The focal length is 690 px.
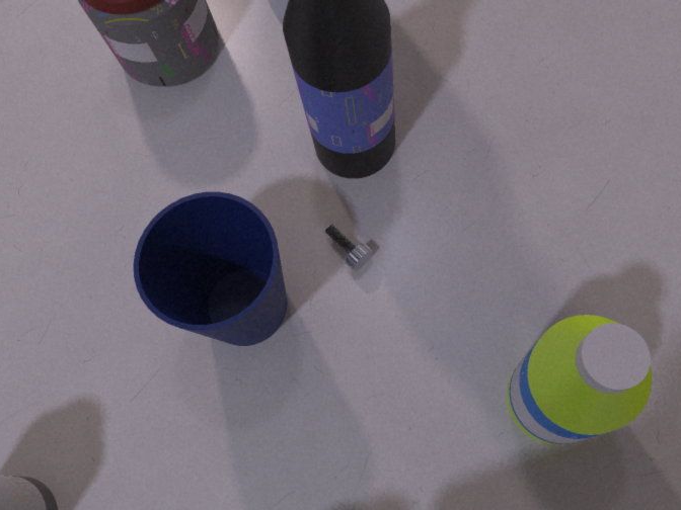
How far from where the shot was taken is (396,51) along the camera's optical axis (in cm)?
53.6

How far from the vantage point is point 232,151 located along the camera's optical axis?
52.1cm

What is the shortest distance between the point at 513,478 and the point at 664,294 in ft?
0.521

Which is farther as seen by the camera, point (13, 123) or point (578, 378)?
point (13, 123)

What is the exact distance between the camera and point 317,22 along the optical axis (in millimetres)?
354

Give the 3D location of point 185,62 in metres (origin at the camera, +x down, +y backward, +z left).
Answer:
(-0.143, -0.520, 0.114)

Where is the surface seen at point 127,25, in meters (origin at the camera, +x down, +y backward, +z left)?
(-0.153, -0.469, 0.142)

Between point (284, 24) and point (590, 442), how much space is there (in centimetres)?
31.2

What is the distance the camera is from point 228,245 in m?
0.452

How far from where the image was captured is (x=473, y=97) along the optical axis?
0.517 m

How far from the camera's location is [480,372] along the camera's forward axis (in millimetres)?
450

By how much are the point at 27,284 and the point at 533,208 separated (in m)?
0.362

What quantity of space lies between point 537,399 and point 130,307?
0.285 metres

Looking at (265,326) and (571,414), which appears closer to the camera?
(571,414)

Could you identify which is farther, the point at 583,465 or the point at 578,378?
the point at 583,465

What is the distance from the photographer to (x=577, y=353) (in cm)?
31.6

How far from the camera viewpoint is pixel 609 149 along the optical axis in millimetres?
493

